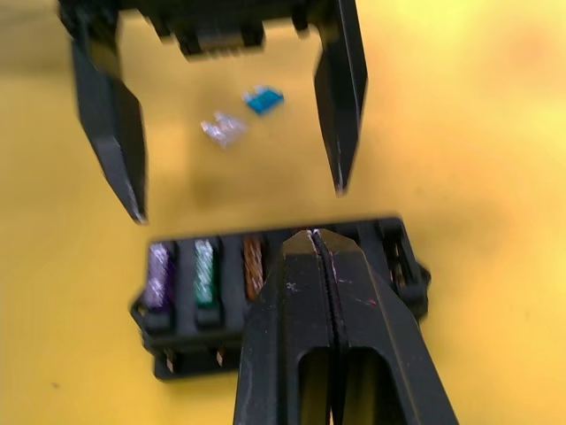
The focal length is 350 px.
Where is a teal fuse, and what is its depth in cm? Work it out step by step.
Pixel: (207, 269)
Edges: (205, 307), (206, 240)
Size in pixels = sqrt((206 - 205)^2 + (307 - 240)^2) = 67 px
Real size: about 2.4 cm
Depth = focal length * real size / size in pixels = 350 * 2.4 / 67 = 12.5 cm
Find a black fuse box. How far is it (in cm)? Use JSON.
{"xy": [187, 349], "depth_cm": 11.4}
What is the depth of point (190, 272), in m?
0.12
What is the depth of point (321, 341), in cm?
5.7
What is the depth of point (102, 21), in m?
0.12
